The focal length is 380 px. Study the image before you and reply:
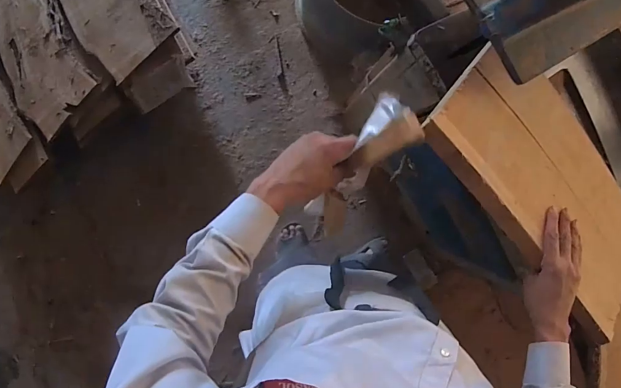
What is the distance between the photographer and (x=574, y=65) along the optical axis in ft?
1.970

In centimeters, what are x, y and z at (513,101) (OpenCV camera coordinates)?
(30.6, -14.9, 50.9)

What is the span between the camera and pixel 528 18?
1.242 feet

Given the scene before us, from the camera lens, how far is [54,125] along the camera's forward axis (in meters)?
1.118

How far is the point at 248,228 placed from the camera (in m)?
0.446

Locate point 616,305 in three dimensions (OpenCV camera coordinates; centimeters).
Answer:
(55.9, 20.3, 50.2)

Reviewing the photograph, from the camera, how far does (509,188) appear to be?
0.461 m

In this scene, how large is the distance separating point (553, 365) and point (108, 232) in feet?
4.305

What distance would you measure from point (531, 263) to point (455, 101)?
0.256 meters

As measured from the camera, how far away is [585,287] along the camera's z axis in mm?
468

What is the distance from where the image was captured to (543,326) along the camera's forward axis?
426 millimetres

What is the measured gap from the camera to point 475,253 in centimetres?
94.0

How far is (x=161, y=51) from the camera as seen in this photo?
3.722 ft

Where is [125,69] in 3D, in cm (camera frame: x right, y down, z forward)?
(-63.6, -42.1, 111.3)

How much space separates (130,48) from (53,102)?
34.9 cm
